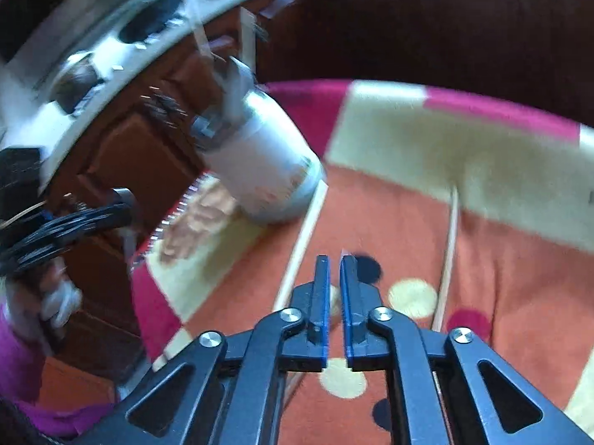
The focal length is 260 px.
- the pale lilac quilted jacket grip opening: Not in this picture.
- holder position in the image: x=265, y=161
